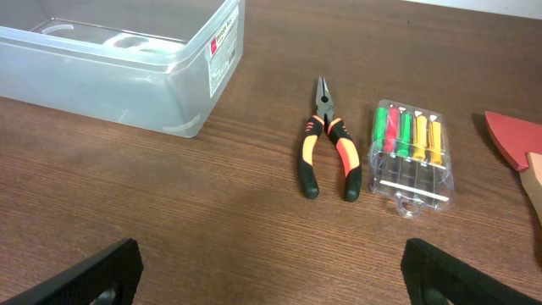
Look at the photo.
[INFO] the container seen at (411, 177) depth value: 24 centimeters
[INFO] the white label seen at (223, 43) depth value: 26 centimeters
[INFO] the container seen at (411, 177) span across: 7 centimeters
